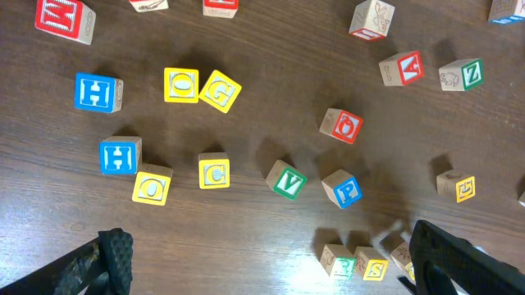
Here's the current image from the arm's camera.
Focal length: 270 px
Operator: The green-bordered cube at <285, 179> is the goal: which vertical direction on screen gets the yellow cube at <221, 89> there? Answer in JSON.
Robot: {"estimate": "down"}
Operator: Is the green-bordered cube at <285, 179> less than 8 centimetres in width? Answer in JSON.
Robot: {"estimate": true}
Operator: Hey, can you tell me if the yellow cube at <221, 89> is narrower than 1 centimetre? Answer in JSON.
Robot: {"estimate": false}
